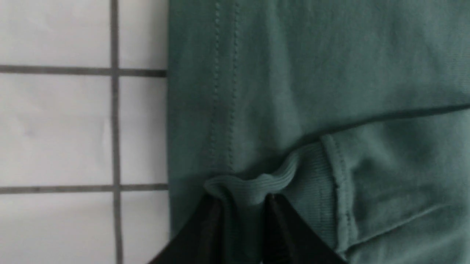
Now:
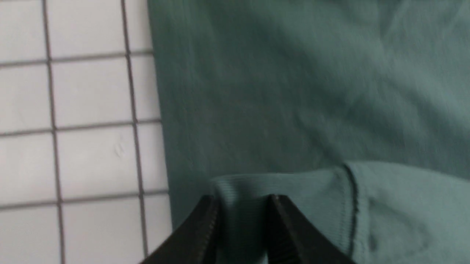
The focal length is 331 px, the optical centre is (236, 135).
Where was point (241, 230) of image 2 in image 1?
moved
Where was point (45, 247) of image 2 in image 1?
out of view
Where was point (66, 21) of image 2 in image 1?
out of view
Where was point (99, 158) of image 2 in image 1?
out of view
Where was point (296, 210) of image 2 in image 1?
on the gripper
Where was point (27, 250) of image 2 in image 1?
out of view
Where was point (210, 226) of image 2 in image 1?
on the gripper
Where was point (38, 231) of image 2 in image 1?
out of view
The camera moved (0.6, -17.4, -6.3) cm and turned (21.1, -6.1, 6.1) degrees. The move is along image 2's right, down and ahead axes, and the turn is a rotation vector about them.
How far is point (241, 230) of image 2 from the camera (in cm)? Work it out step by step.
Same point in image 1: it moved, so can't triangulate
Estimated depth: about 11.6 cm
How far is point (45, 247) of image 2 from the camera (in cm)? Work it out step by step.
Same point in image 1: out of view, so can't triangulate
Estimated depth: about 19.6 cm
